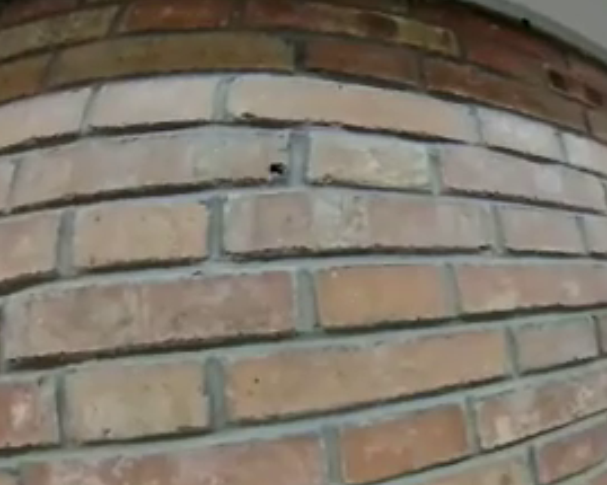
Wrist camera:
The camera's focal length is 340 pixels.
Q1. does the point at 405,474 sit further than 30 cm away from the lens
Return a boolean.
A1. False

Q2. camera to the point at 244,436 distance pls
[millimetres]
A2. I'd say 225 mm.

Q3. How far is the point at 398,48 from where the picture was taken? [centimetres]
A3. 35.1 cm from the camera.

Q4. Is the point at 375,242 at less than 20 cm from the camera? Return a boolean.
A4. False

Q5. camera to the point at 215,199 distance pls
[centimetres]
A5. 28.4 cm.

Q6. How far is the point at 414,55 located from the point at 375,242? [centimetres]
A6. Estimated: 22.1 cm.

